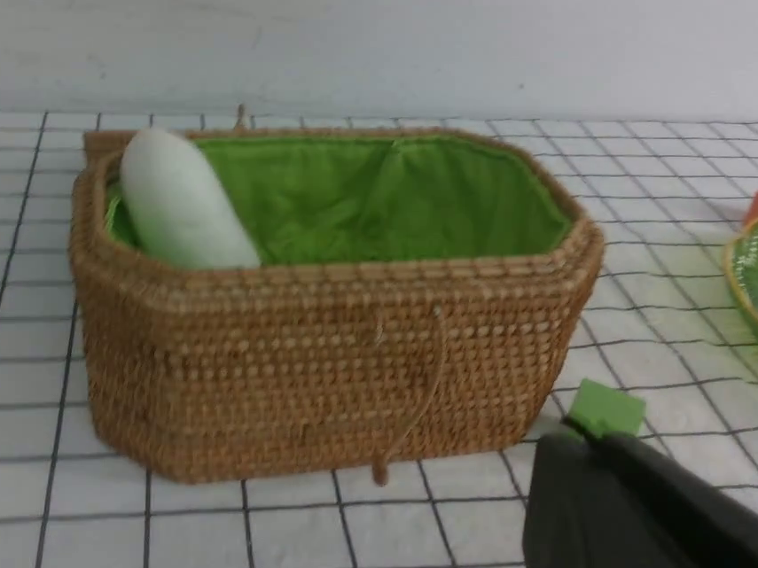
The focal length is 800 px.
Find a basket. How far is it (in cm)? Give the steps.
Location: (316, 367)
Endpoints: (80, 306), (582, 306)
Apparent size = 582 - 80 = 502 px
Real size ≈ 24.5 cm
Distance from the camera = focal length · real size / apparent size = 800 · 24.5 / 502 = 39.0 cm
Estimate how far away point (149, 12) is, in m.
0.75
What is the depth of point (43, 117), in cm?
77.3
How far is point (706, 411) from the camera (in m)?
0.48
